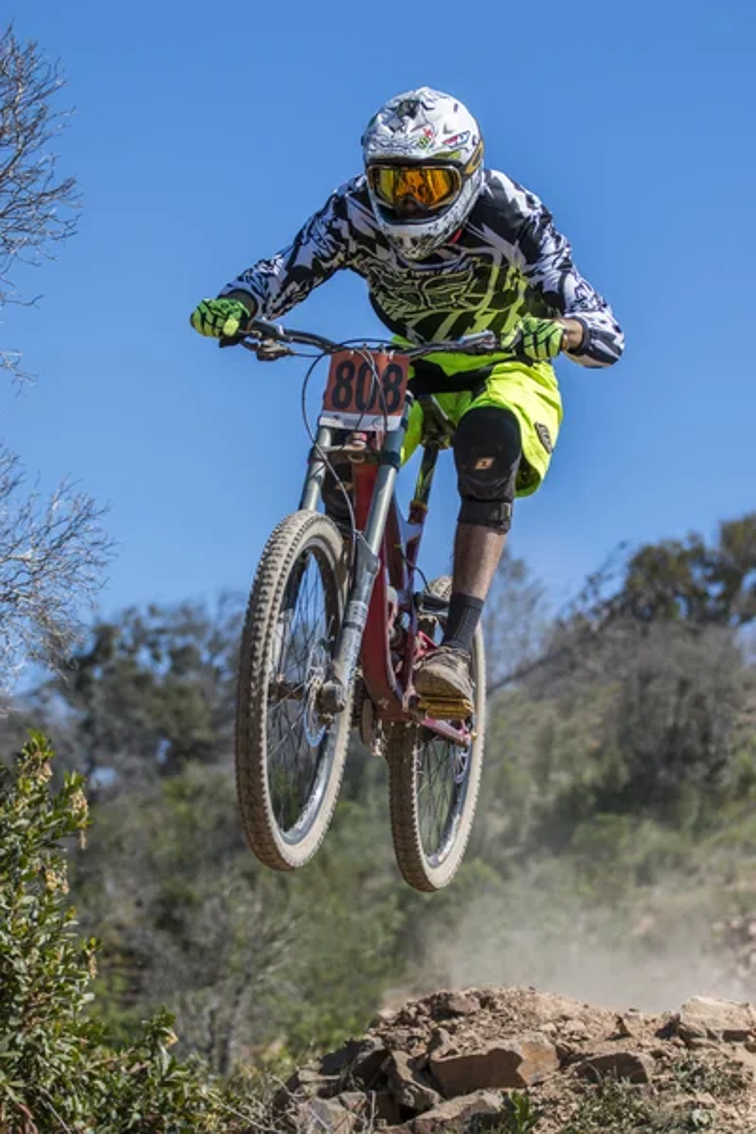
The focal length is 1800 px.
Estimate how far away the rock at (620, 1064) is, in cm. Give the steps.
Endpoints: (578, 1064), (654, 1070)
Physical size: about 31.8 cm
Size in the image = sqrt((654 - 578)^2 + (1070 - 1064)^2) = 76 px
Depth = focal length * physical size / size in the image = 1800 * 31.8 / 76 = 753.2 cm
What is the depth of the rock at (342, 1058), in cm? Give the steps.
Endpoints: (319, 1070), (364, 1044)
Physical size: about 24.4 cm
Size in the image = sqrt((364 - 319)^2 + (1070 - 1044)^2) = 52 px
Depth = focal length * physical size / size in the image = 1800 * 24.4 / 52 = 844.6 cm
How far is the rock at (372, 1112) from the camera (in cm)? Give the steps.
Endpoints: (341, 1106), (396, 1106)
Physical size: about 24.1 cm
Size in the image = 396 - 341 = 55 px
Depth = focal length * physical size / size in the image = 1800 * 24.1 / 55 = 788.7 cm
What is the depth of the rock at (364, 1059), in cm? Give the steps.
Endpoints: (366, 1037), (366, 1085)
Physical size: about 22.3 cm
Size in the image = 1085 - 1037 = 48 px
Depth = focal length * physical size / size in the image = 1800 * 22.3 / 48 = 836.2 cm
